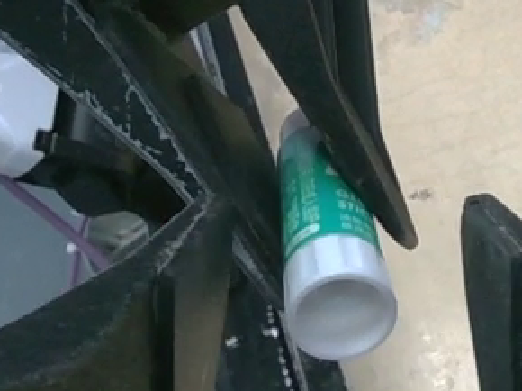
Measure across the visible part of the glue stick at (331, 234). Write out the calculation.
Physical size ≈ 1.8 cm
Edges: (282, 238), (376, 232)
Apparent size = √((376 − 282)² + (238 − 232)²) = 94 px
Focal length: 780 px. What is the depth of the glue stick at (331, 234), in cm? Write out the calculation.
Depth = focal length × physical size / apparent size = 780 × 1.8 / 94 = 14.9 cm
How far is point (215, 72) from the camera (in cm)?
63.7
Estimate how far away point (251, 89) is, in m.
0.61
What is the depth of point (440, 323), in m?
0.46
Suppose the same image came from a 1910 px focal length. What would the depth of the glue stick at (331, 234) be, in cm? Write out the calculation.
Depth = focal length × physical size / apparent size = 1910 × 1.8 / 94 = 36.6 cm
